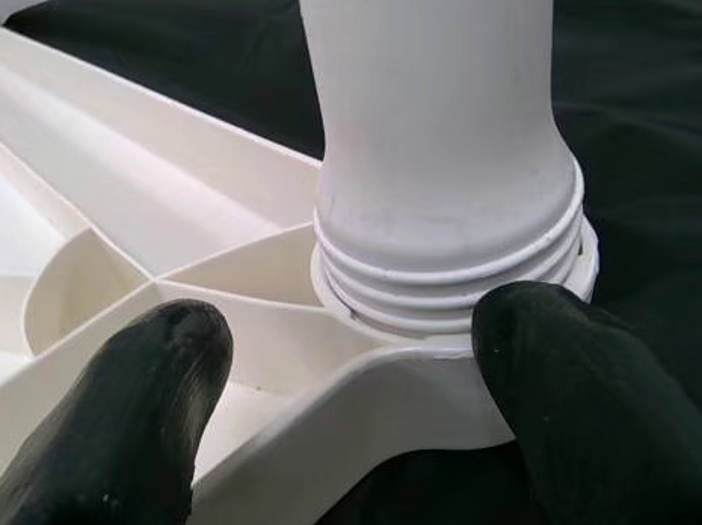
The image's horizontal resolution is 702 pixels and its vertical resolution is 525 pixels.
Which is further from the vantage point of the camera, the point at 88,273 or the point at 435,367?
the point at 88,273

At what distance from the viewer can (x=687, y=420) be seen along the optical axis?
0.066 m

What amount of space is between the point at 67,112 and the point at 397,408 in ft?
0.886

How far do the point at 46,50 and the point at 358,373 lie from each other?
291 mm

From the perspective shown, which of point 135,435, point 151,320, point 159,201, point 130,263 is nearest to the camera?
point 135,435

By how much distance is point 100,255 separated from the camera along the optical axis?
0.163 meters

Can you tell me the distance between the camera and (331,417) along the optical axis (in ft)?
0.340

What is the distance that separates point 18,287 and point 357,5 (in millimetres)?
123

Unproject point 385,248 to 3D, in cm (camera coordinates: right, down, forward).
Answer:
(0.6, -0.3, 10.7)

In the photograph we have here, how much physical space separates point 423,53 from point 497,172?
0.95 inches

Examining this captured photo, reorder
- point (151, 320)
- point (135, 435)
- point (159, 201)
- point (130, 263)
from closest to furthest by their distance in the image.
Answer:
point (135, 435) < point (151, 320) < point (130, 263) < point (159, 201)

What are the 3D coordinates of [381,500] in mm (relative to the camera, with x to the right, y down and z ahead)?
(6, 48, 125)

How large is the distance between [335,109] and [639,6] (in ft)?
0.810

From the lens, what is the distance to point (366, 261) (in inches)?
4.34

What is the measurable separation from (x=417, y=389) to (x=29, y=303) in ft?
0.342

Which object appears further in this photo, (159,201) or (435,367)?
(159,201)

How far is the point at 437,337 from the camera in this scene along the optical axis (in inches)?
4.33

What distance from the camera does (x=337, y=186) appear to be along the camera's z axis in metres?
0.111

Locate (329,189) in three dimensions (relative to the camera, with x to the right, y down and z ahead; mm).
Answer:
(-4, -14, 114)

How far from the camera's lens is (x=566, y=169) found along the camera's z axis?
0.109 meters

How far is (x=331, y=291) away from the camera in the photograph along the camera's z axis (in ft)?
0.409

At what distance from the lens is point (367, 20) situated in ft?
0.284

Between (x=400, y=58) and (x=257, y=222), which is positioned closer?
(x=400, y=58)
